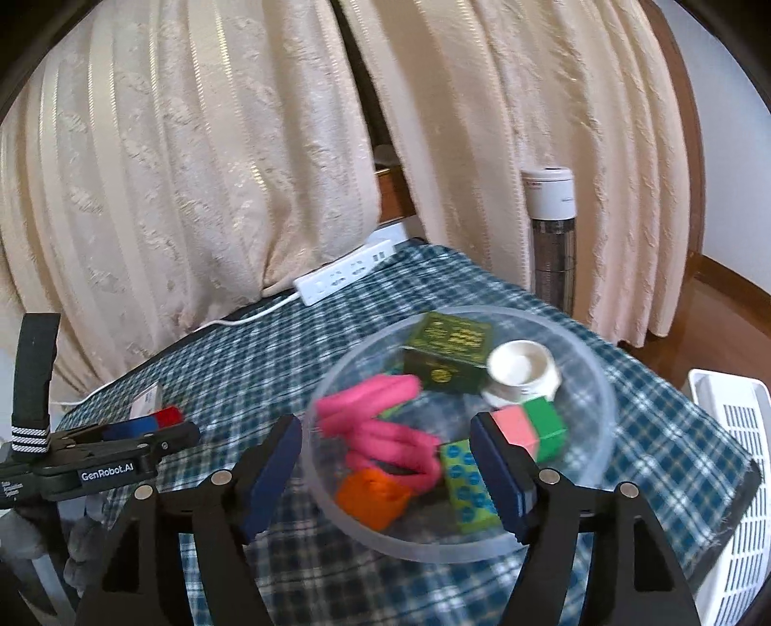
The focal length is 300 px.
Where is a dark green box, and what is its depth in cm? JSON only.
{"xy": [448, 348], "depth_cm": 22.3}
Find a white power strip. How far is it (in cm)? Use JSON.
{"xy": [354, 266], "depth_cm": 49.3}
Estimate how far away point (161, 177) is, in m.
0.370
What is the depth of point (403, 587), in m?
0.125
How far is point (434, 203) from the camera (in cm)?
54.5
